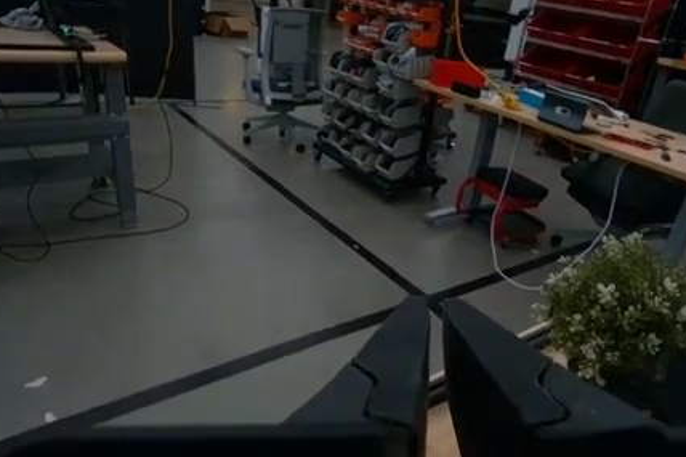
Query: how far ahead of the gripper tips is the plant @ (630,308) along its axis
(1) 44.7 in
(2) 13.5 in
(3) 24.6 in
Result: 2
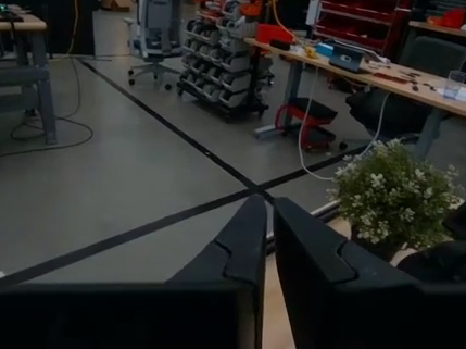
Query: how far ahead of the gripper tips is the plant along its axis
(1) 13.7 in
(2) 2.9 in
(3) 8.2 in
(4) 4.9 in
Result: 1
